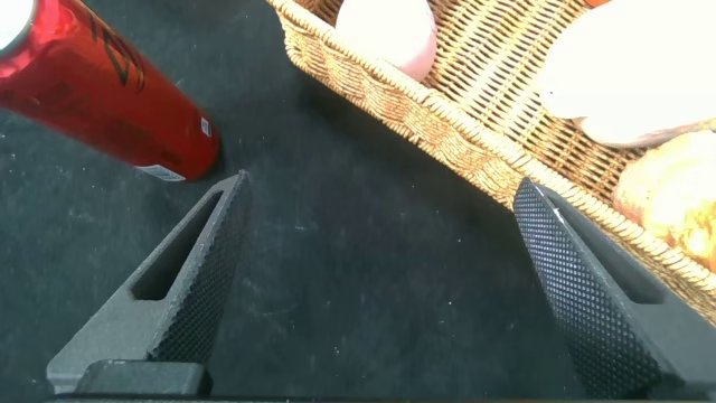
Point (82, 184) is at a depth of 0.267 m.
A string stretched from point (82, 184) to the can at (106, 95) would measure 0.147 m.
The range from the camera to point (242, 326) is 0.235 m.
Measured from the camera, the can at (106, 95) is 0.158 m away.
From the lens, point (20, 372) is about 0.242 m away.
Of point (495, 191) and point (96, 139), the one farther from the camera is point (495, 191).
